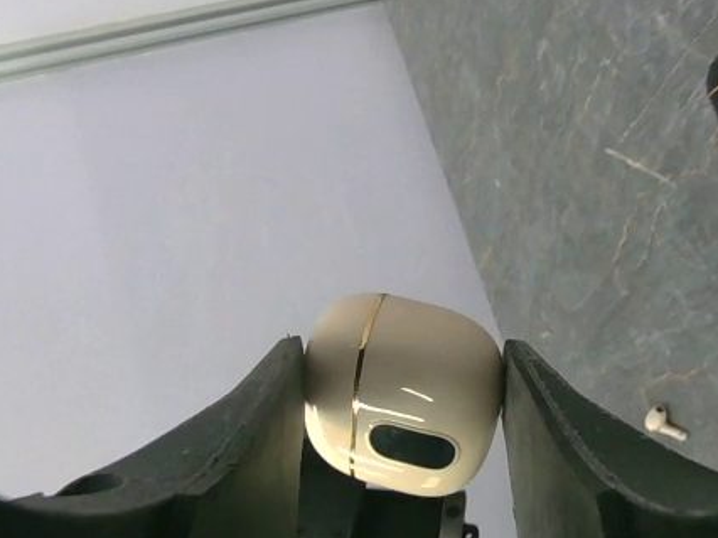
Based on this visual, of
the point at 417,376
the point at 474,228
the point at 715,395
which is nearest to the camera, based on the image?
the point at 417,376

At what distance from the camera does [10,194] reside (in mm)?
795

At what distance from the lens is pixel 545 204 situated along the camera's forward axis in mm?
528

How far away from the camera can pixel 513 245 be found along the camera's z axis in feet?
2.04

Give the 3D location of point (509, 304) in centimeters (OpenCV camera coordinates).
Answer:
(15.8, 3.7, 68.0)

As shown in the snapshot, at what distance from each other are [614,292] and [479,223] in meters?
0.25

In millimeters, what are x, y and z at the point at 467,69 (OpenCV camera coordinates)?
(101, -185, 603)

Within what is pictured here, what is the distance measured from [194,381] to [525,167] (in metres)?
0.45

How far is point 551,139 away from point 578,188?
0.149 feet

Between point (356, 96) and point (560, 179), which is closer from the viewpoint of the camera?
point (560, 179)

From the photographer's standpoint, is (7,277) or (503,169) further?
(7,277)

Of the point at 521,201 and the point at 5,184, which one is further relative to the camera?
the point at 5,184

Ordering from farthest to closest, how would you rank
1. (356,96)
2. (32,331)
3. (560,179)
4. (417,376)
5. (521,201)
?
(356,96) > (32,331) > (521,201) > (560,179) > (417,376)

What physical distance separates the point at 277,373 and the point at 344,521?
0.605 feet

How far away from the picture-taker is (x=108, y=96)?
2.710ft

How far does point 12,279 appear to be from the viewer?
778mm

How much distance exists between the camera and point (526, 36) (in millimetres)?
474

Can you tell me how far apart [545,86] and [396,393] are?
388mm

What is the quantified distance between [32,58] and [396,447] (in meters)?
0.82

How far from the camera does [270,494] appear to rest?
0.10m

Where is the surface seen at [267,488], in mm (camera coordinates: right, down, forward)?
(-13, 32, 98)

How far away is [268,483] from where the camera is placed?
0.10m

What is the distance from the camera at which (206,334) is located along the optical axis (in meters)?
0.79
